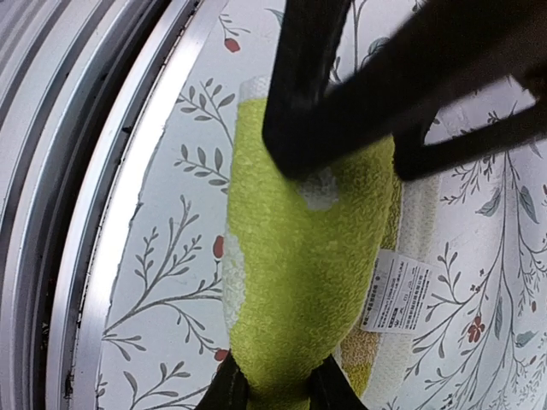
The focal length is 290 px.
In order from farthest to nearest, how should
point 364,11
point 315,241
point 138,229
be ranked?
point 364,11
point 138,229
point 315,241

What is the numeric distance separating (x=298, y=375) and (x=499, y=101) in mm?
194

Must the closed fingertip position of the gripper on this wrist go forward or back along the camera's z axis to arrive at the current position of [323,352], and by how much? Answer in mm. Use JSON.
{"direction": "back", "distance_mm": 23}

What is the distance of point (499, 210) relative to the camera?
13.5cm

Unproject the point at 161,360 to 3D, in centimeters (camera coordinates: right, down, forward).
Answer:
(-4.7, 6.6, 10.3)

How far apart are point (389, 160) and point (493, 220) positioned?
11.0 cm

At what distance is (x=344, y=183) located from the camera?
0.067 m

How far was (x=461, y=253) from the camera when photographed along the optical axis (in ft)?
0.420

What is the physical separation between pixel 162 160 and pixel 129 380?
0.096m

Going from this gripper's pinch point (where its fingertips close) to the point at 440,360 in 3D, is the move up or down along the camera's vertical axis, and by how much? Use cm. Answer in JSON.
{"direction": "down", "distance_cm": 3.2}

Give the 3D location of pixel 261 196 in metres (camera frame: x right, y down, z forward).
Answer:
(-0.003, -0.002, 0.069)

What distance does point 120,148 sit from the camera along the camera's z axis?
127mm

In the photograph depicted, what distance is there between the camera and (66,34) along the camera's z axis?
0.103m

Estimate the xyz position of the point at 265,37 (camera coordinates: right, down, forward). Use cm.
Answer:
(-0.4, -7.6, 11.9)

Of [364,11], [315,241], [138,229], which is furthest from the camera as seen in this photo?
[364,11]

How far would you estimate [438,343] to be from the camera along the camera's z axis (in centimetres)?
12.3

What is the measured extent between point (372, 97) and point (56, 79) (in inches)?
5.57

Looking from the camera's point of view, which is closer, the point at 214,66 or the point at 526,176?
the point at 214,66

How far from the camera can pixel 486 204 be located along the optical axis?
133 millimetres

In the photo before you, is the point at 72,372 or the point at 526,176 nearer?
the point at 72,372

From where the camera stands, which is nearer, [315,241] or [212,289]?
[315,241]

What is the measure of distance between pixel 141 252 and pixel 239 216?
5.6cm

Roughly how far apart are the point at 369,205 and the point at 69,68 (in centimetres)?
14.2

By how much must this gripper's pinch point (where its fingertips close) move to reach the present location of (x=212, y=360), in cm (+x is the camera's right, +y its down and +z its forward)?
(-2.7, 1.2, 1.3)

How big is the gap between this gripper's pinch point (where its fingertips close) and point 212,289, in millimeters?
35

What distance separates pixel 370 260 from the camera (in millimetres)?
74

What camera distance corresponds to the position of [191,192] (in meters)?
0.110
